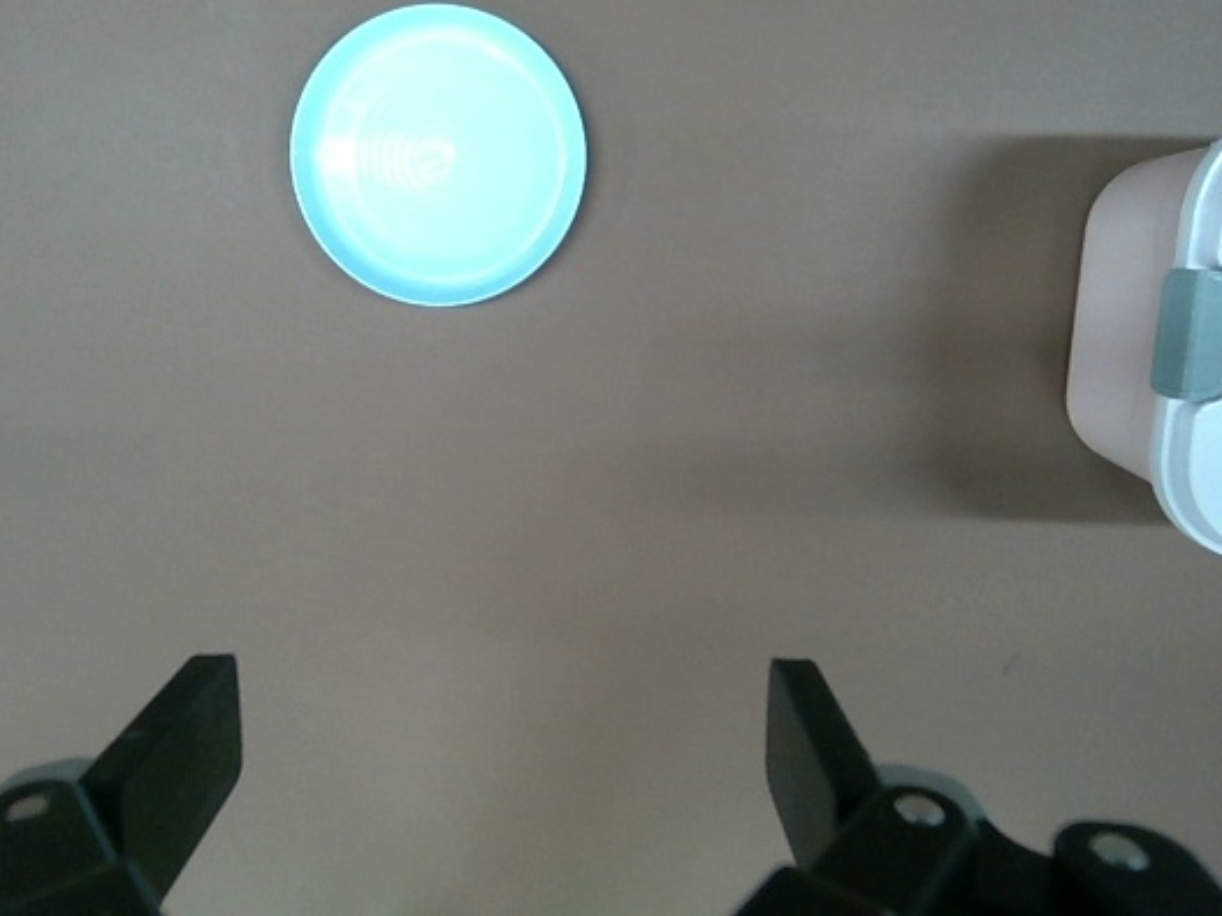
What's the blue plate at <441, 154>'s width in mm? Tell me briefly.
I'd estimate 187 millimetres.

